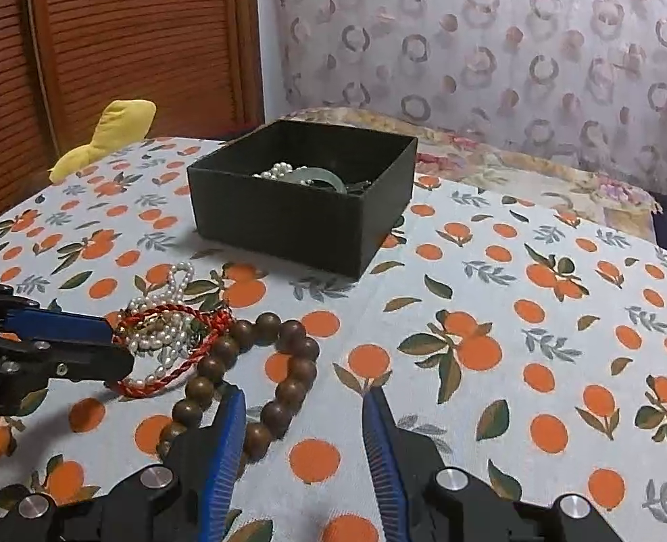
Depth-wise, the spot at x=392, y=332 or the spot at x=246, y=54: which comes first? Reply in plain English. That would be the spot at x=392, y=332.
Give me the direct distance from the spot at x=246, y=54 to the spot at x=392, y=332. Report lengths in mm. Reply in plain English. I'd say 1437 millimeters.
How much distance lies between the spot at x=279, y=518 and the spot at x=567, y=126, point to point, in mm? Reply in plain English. I get 2160 millimeters.
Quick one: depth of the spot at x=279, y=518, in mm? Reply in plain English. Maybe 137 millimeters.
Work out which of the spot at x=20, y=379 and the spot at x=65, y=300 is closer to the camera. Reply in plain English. Should be the spot at x=20, y=379.
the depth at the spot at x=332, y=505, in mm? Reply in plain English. I'd estimate 142 millimeters.
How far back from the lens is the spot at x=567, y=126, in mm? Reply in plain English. It's about 1744 millimeters away.
